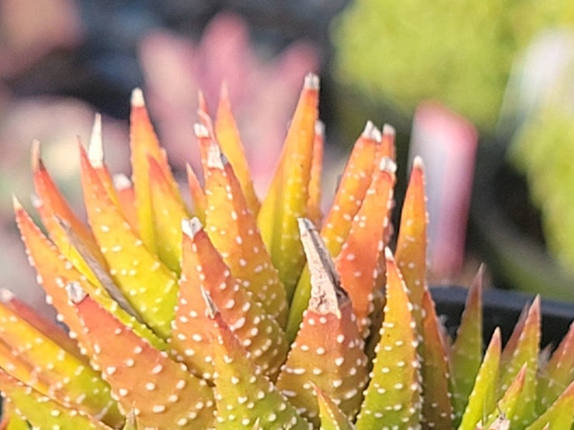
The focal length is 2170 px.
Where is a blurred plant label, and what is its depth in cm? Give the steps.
Position in the image: (445, 182)
Edges: (438, 103), (449, 277)
Size in pixels = √((449 − 438)² + (277 − 103)²) = 174 px
True size ≈ 3.5 cm
Distance = focal length × true size / size in pixels = 2170 × 3.5 / 174 = 43.6 cm
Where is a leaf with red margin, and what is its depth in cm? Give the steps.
Position in the image: (292, 188)
Edges: (287, 299), (310, 73)
Size in pixels = √((310 − 287)² + (299 − 73)²) = 227 px
True size ≈ 2.7 cm
Distance = focal length × true size / size in pixels = 2170 × 2.7 / 227 = 25.8 cm
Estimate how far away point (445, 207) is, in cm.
43.4
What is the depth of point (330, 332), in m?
0.244
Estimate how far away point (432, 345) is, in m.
0.255
